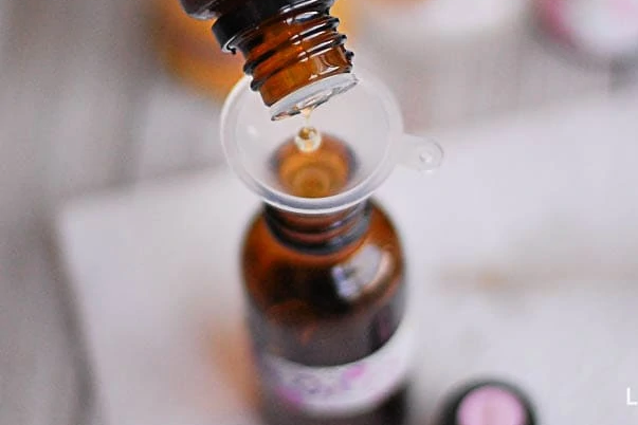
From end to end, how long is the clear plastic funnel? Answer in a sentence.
A ruler laid along the clear plastic funnel would read about 3.8 centimeters.

